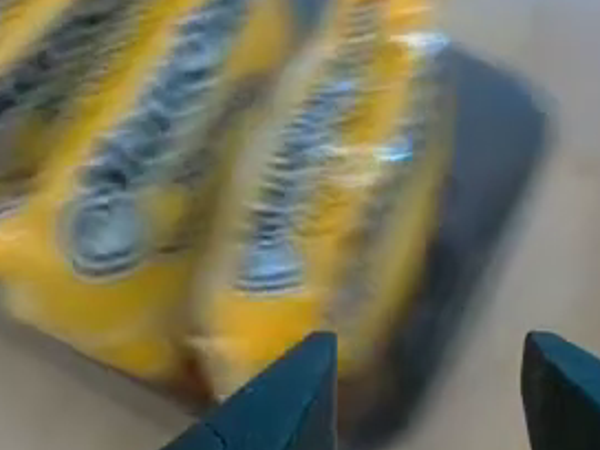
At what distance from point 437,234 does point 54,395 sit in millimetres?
137

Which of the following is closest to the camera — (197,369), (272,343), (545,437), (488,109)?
(545,437)

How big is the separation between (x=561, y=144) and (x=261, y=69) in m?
0.172

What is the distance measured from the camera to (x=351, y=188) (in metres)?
0.160

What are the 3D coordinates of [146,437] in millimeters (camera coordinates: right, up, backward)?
(-49, -69, -236)

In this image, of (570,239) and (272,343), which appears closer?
(272,343)

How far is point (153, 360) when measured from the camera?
0.628 ft

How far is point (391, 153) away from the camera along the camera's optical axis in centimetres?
17.0

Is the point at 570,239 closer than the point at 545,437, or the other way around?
the point at 545,437

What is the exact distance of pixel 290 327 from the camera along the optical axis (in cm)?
14.7

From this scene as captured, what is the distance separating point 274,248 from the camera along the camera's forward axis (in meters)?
0.151

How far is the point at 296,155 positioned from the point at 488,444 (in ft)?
0.464

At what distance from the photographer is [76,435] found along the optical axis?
23.6 cm

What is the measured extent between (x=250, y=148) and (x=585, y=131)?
0.212 m

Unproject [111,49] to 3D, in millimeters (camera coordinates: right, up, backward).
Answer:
(-49, 46, -193)

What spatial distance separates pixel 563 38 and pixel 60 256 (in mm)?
285

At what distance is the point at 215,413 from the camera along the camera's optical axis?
78 millimetres

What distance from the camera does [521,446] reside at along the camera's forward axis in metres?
0.246

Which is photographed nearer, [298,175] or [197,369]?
[298,175]

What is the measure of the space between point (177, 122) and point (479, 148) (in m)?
0.098

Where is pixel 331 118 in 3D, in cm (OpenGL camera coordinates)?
(0.8, 2.6, -17.2)

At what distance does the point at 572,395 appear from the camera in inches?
3.23

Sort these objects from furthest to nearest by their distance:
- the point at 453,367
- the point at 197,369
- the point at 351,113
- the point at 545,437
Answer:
the point at 453,367
the point at 197,369
the point at 351,113
the point at 545,437
